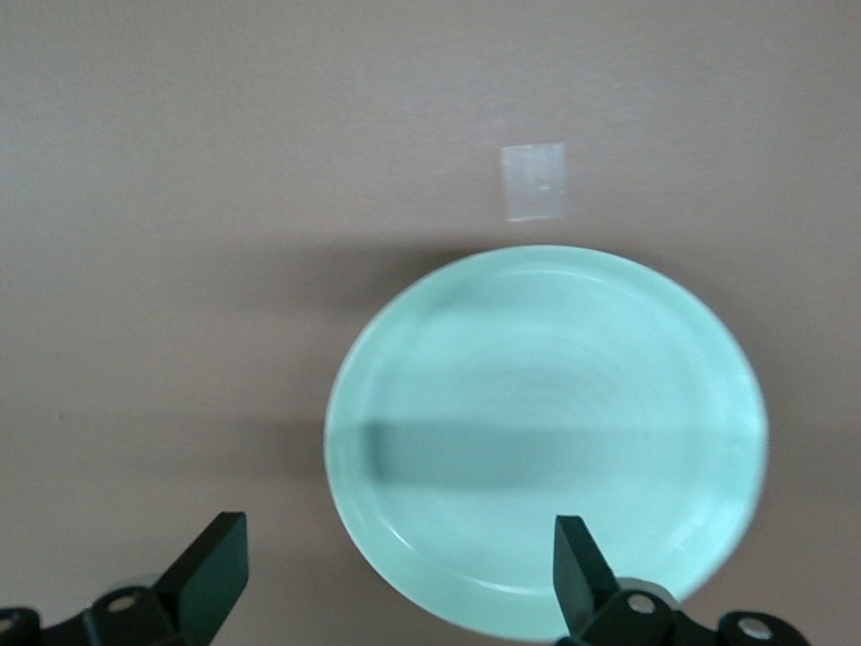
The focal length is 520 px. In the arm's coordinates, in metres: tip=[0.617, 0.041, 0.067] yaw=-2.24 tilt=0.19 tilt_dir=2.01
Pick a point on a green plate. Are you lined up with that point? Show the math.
Green plate: at (545, 438)
Spot straight below the gripper: (426, 421)
Error right in the image ~ 0.054 m
Error up in the image ~ -0.007 m
Image right, in the arm's axes = (cos(yaw), sin(yaw)) = (cos(-2.24), sin(-2.24)) = (-0.620, -0.784)
Image up, in the arm's axes = (-sin(yaw), cos(yaw)) = (0.784, -0.620)
Move = error right * image right + error up * image up = 0.054 * (-0.620, -0.784) + (-0.007) * (0.784, -0.620) = (-0.039, -0.038) m
Goal = tip + move = (0.617, 0.041) + (-0.039, -0.038) = (0.578, 0.003) m
Length of the move = sqrt((-0.039)**2 + (-0.038)**2) = 0.054 m
Lined up (within 0.02 m)? 0.054 >= 0.02, so no
